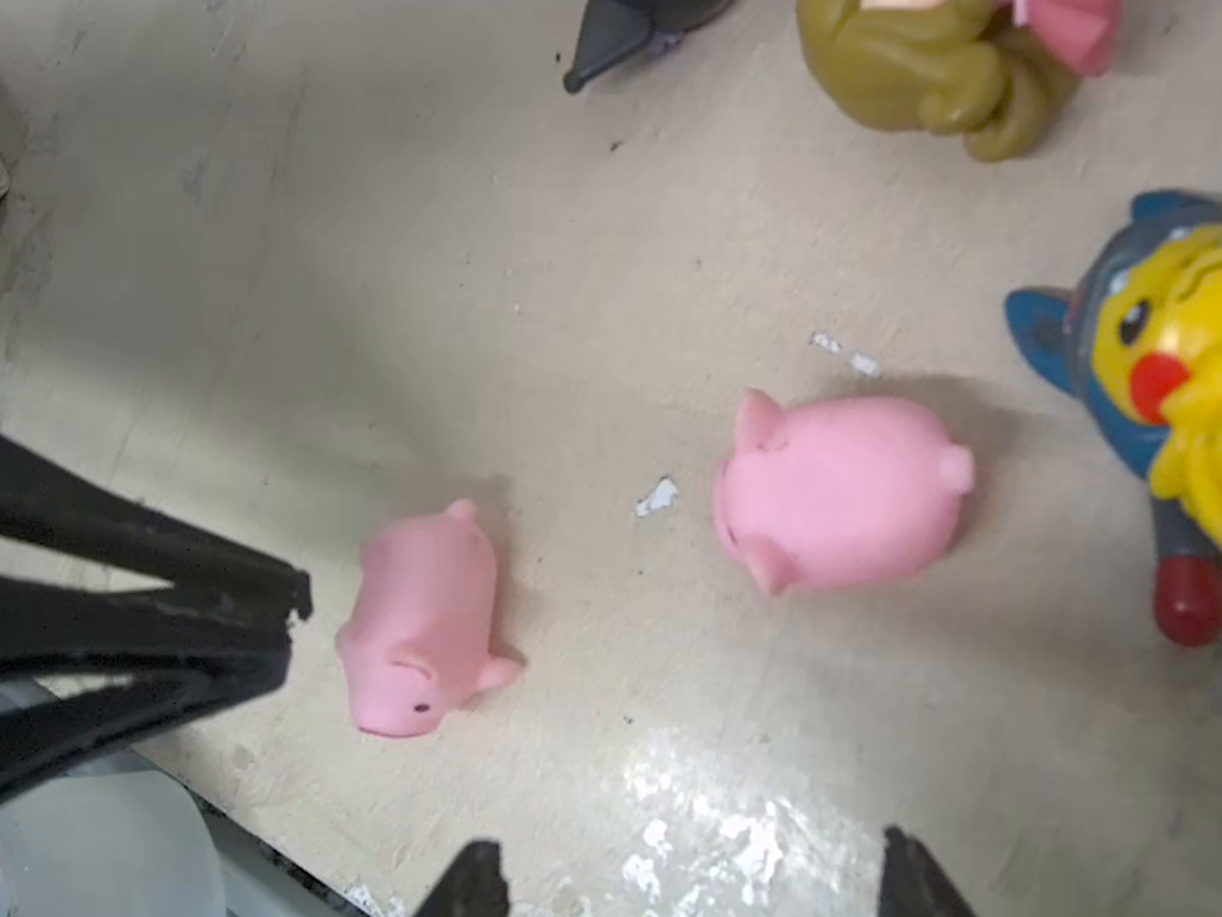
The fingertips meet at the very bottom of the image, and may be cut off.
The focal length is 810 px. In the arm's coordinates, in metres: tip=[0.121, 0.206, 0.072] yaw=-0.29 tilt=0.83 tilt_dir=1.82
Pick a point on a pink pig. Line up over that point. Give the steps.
Pink pig: at (842, 492)
Going straight down, the gripper lands at: (847, 802)
Gap right in the image: about 0.009 m
Gap up in the image: about 0.050 m
Image right, in the arm's axes = (cos(yaw), sin(yaw)) = (cos(-0.29), sin(-0.29)) = (0.958, -0.286)
Image up, in the arm's axes = (-sin(yaw), cos(yaw)) = (0.286, 0.958)
Move = gap right * image right + gap up * image up = 0.009 * (0.958, -0.286) + 0.050 * (0.286, 0.958) = (0.023, 0.045) m
Goal = tip + move = (0.121, 0.206) + (0.023, 0.045) = (0.144, 0.251) m
Distance to move = sqrt(0.023^2 + 0.045^2) = 0.051 m
Lined up already (within 0.02 m)? 0.051 >= 0.02, so no
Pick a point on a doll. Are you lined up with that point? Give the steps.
Doll: at (954, 12)
Going straight down, the gripper lands at: (847, 802)
Gap right in the image: about 0.034 m
Gap up in the image: about 0.119 m
Image right, in the arm's axes = (cos(yaw), sin(yaw)) = (cos(-0.29), sin(-0.29)) = (0.958, -0.286)
Image up, in the arm's axes = (-sin(yaw), cos(yaw)) = (0.286, 0.958)
Move = gap right * image right + gap up * image up = 0.034 * (0.958, -0.286) + 0.119 * (0.286, 0.958) = (0.067, 0.104) m
Goal = tip + move = (0.121, 0.206) + (0.067, 0.104) = (0.188, 0.310) m
Distance to move = sqrt(0.067^2 + 0.104^2) = 0.124 m
Lined up (within 0.02 m)? 0.124 >= 0.02, so no
